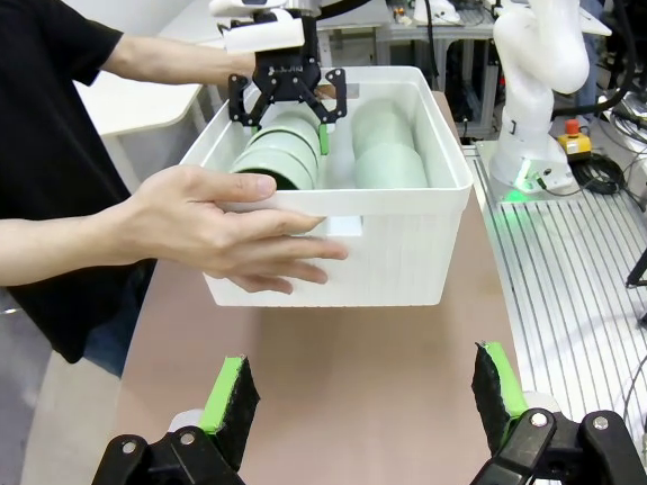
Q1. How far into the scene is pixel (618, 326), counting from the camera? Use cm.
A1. About 64.8 centimeters.

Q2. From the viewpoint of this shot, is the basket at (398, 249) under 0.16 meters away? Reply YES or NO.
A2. NO.

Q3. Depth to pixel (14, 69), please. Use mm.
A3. About 411 millimeters.

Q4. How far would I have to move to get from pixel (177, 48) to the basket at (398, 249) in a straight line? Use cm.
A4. About 51.3 centimeters.

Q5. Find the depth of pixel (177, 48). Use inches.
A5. About 23.7 inches.

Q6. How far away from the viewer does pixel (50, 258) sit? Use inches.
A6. About 12.4 inches.

